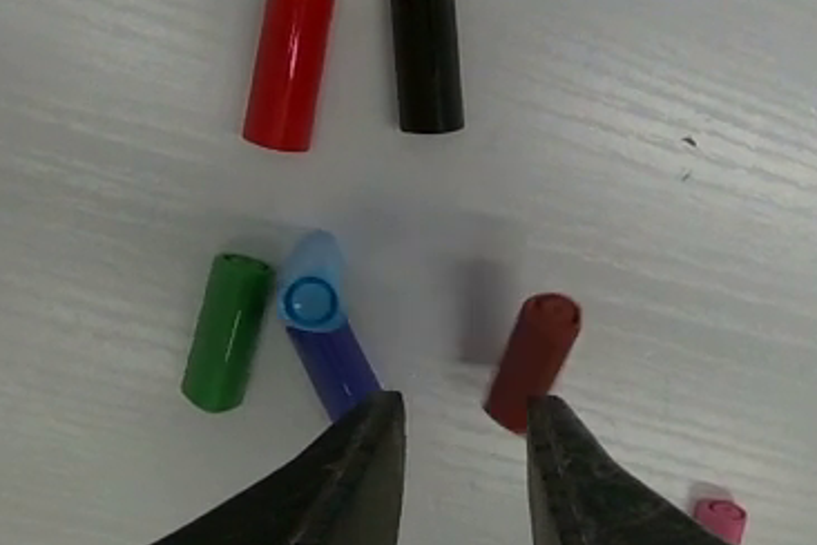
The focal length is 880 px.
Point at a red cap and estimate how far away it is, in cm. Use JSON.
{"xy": [289, 63], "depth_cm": 15.9}
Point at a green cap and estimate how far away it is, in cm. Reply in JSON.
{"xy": [228, 333], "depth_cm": 17.1}
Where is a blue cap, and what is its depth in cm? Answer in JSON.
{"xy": [327, 340], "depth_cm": 17.8}
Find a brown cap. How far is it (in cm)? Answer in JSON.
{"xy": [532, 362], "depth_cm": 18.7}
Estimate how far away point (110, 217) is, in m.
0.17
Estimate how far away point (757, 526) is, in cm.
22.1
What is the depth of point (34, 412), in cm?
17.5
